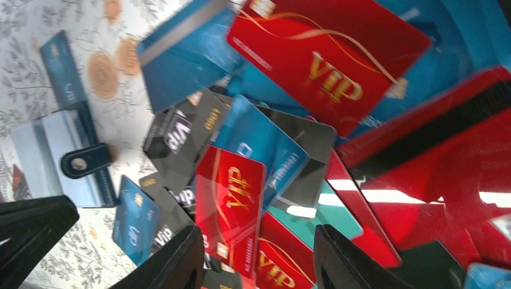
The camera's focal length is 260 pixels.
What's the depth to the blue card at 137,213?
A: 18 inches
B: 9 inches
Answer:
B
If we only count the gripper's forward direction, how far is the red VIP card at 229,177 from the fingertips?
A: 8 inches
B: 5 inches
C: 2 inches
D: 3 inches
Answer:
D
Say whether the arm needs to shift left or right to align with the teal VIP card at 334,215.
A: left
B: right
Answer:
B
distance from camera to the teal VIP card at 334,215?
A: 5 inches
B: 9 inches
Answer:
A
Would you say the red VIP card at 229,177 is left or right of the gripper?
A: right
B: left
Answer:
B
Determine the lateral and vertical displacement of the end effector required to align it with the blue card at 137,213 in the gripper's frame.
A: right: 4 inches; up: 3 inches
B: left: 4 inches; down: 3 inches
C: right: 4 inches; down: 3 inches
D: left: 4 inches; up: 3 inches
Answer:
B
